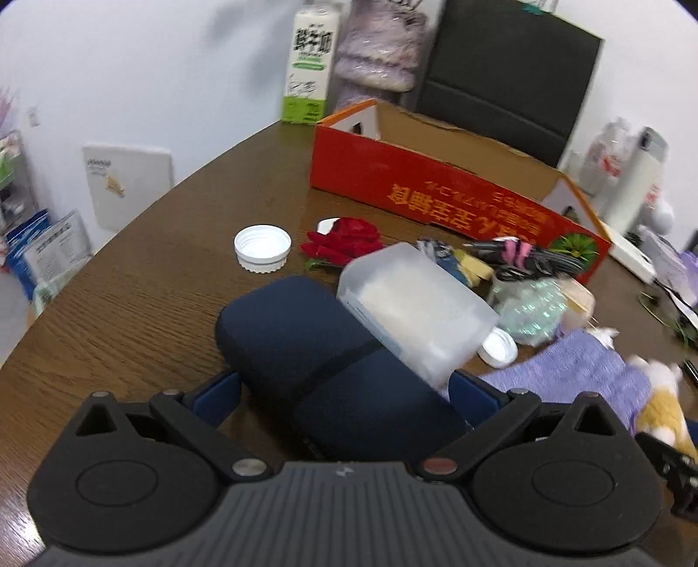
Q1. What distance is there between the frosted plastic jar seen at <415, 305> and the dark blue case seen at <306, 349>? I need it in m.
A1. about 0.064 m

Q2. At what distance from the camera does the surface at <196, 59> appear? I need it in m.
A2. about 0.536 m

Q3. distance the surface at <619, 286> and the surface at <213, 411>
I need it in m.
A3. about 0.497 m

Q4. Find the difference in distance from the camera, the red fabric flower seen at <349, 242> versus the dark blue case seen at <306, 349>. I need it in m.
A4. about 0.070 m

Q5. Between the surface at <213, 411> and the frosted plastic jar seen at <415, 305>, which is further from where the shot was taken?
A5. the frosted plastic jar seen at <415, 305>

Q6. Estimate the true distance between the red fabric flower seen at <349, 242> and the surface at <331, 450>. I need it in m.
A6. about 0.142 m

